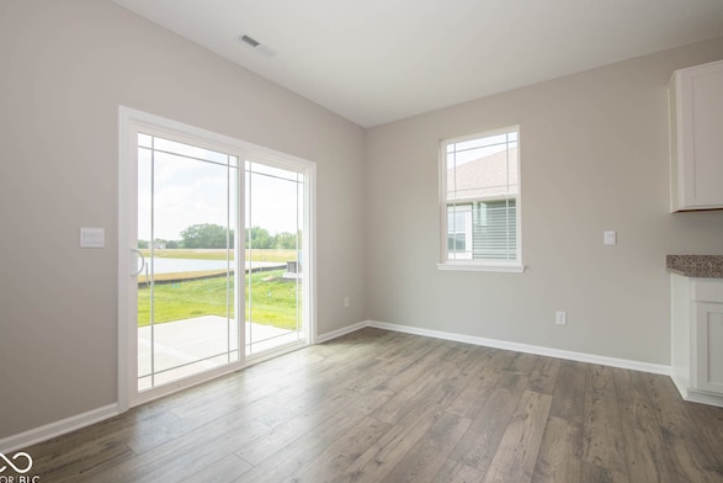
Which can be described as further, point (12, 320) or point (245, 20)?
point (245, 20)

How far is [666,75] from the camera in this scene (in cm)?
284

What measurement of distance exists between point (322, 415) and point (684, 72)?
3.80m

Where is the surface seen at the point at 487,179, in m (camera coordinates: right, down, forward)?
(1.48, -0.74, 3.80)

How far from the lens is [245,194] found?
10.3 feet

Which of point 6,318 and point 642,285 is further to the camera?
point 642,285

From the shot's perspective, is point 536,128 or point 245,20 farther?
point 536,128

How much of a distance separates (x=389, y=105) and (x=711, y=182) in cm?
301

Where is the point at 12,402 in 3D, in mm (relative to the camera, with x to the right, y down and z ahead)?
(-2009, 923, 1829)

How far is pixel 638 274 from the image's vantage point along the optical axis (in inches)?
116

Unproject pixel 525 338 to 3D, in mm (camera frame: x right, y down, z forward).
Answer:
(1761, 1038, 3498)

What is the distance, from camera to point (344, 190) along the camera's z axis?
4.34m

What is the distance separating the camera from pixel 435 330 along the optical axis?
4087 mm

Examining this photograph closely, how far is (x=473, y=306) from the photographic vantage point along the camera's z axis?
12.5 feet

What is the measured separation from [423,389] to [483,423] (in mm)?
570

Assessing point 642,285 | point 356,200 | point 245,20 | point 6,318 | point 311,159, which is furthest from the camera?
point 356,200

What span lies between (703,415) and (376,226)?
11.4 ft

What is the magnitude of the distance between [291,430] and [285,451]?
209 mm

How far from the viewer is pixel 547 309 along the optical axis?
3.38m

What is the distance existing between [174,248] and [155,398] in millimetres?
1156

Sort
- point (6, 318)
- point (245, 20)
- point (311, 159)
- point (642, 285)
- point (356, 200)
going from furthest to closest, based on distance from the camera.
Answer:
point (356, 200), point (311, 159), point (642, 285), point (245, 20), point (6, 318)

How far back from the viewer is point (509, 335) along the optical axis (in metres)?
3.59

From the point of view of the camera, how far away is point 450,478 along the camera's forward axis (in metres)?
1.62
